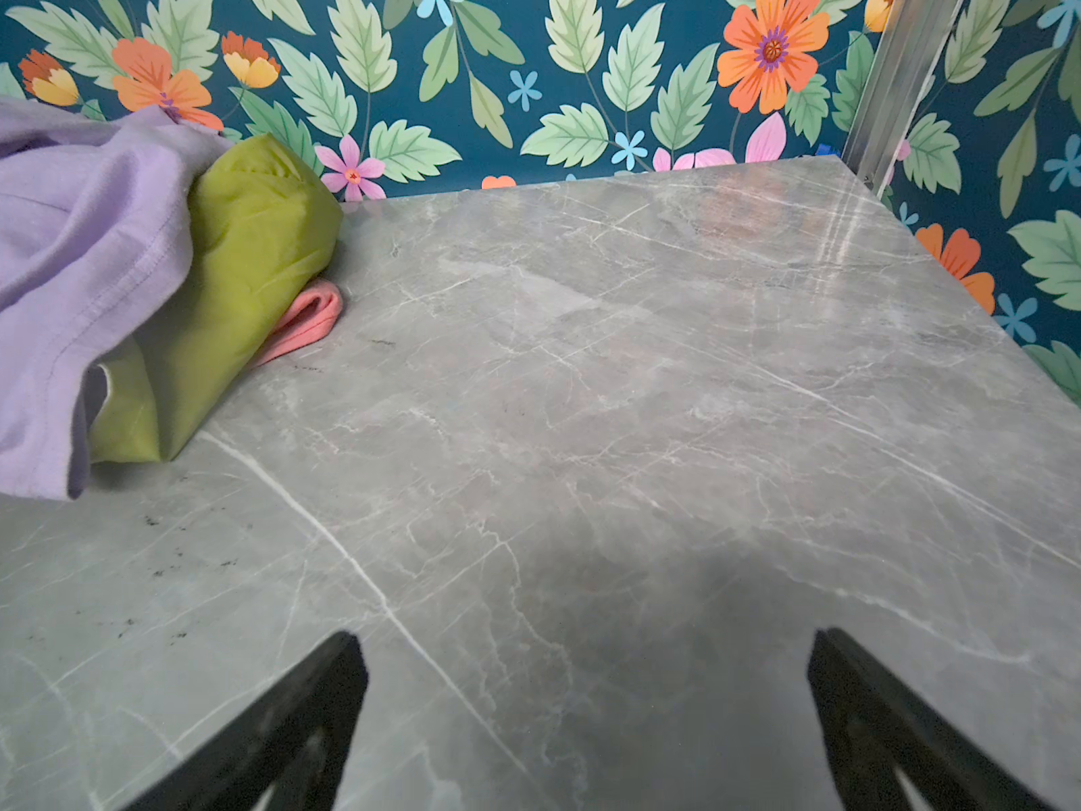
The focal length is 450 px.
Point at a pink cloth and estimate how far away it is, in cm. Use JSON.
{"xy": [305, 325], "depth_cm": 28.1}
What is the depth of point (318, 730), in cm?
8.0
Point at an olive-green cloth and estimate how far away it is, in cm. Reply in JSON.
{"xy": [264, 209], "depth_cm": 27.6}
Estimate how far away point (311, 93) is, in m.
0.37
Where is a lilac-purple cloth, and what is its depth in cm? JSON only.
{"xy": [48, 215], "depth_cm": 23.7}
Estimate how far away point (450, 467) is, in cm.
21.8
